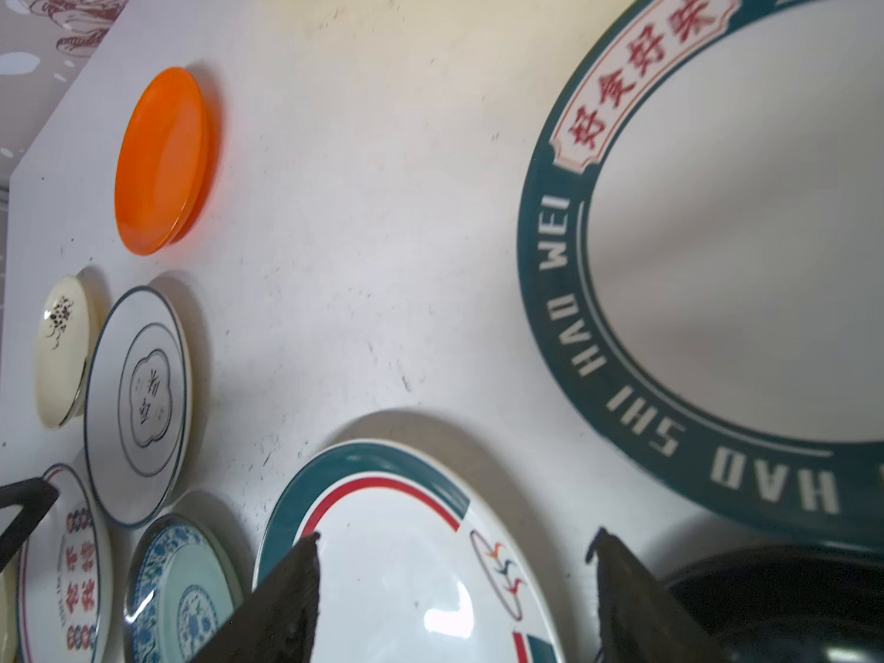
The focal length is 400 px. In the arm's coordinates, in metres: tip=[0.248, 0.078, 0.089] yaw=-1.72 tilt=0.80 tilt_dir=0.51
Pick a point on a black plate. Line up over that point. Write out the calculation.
Black plate: at (815, 618)
Spot straight below the gripper: (563, 488)
Error right in the picture ≈ 0.075 m
Error up in the picture ≈ -0.021 m
Picture right, in the arm's axes = (cos(yaw), sin(yaw)) = (cos(-1.72), sin(-1.72)) = (-0.149, -0.989)
Picture up, in the arm's axes = (-sin(yaw), cos(yaw)) = (0.989, -0.149)
Move = error right · picture right + error up · picture up = 0.075 · (-0.149, -0.989) + (-0.021) · (0.989, -0.149) = (-0.032, -0.071) m
Target = tip + move = (0.248, 0.078) + (-0.032, -0.071) = (0.216, 0.007) m
Length of the move = √((-0.032)² + (-0.071)²) = 0.078 m
Lined up to begin with (within 0.02 m)? 0.078 ≥ 0.02, so no
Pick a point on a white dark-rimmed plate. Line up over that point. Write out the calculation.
White dark-rimmed plate: at (138, 397)
Spot straight below the gripper: (563, 488)
Error right in the picture ≈ -0.365 m
Error up in the picture ≈ 0.028 m
Picture right, in the arm's axes = (cos(yaw), sin(yaw)) = (cos(-1.72), sin(-1.72)) = (-0.149, -0.989)
Picture up, in the arm's axes = (-sin(yaw), cos(yaw)) = (0.989, -0.149)
Move = error right · picture right + error up · picture up = -0.365 · (-0.149, -0.989) + 0.028 · (0.989, -0.149) = (0.082, 0.357) m
Target = tip + move = (0.248, 0.078) + (0.082, 0.357) = (0.330, 0.435) m
Length of the move = √(0.082² + 0.357²) = 0.366 m
Lined up to begin with (within 0.02 m)? 0.366 ≥ 0.02, so no
